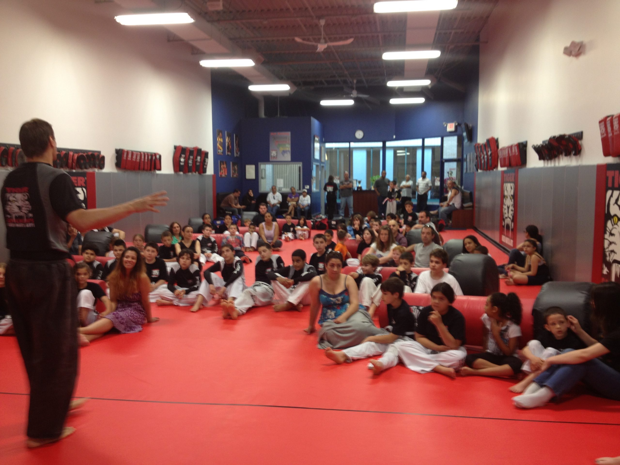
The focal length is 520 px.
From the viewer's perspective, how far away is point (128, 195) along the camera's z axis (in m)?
12.7

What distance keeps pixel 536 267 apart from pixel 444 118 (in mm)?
14864

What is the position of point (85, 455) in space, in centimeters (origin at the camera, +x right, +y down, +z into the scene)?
(-142, 142, 330)

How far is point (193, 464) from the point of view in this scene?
3.22 metres

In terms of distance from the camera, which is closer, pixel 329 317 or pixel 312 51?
pixel 329 317

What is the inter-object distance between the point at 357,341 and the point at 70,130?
8.32m

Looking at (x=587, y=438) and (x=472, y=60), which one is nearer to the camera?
(x=587, y=438)

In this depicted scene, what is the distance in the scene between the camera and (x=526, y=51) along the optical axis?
10789 millimetres

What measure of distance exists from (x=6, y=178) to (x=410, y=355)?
11.9 feet

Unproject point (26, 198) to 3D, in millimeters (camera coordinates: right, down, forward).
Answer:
(-1694, -201, 3104)

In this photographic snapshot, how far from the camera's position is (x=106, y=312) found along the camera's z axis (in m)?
6.16

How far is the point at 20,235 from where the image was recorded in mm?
3123

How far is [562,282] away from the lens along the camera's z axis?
495cm

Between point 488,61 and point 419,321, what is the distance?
488 inches

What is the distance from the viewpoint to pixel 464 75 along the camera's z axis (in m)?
20.7

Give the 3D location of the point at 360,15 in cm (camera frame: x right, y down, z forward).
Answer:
(130, -561, 1348)

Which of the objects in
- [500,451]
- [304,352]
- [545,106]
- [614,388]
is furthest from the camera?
[545,106]

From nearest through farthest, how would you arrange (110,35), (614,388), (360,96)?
1. (614,388)
2. (110,35)
3. (360,96)

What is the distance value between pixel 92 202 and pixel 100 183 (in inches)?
19.8

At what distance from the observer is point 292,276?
23.9 feet

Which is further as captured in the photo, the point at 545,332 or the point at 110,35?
the point at 110,35

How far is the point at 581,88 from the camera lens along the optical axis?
754 centimetres

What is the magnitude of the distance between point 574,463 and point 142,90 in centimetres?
1320
